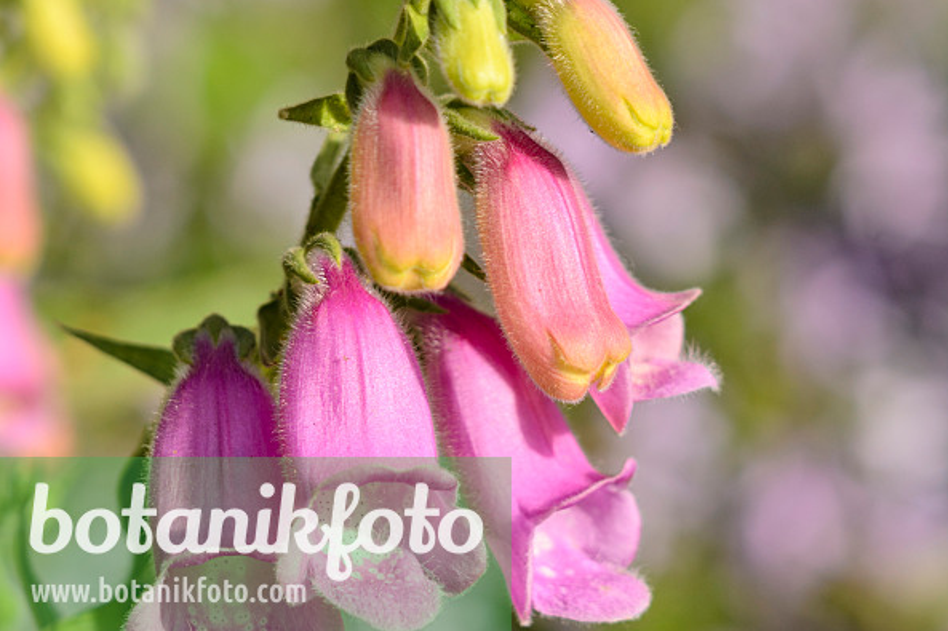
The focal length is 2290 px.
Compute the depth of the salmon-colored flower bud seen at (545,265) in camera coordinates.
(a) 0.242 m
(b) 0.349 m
a
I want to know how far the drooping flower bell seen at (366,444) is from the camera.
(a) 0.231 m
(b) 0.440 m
a
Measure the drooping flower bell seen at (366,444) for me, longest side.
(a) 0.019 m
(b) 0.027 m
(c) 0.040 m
c
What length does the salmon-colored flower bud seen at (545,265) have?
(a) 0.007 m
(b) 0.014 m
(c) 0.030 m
c
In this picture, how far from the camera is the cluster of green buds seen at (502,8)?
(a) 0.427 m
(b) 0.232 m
b
